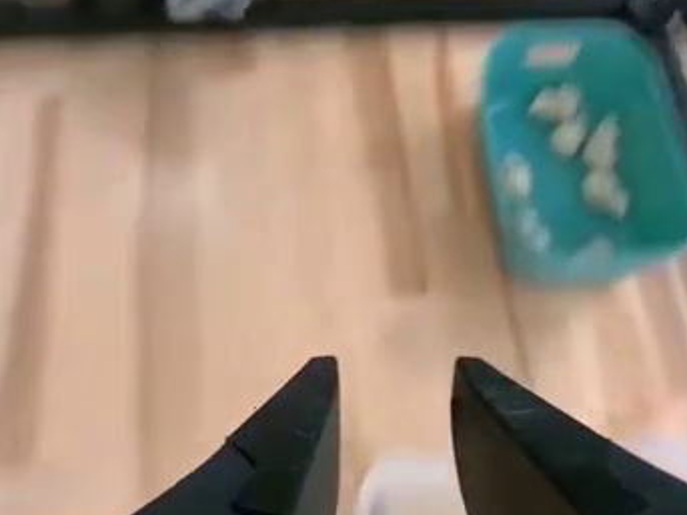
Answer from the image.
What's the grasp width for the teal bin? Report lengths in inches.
4.5 inches
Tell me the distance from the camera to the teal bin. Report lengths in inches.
16.1 inches
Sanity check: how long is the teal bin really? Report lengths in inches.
6.4 inches
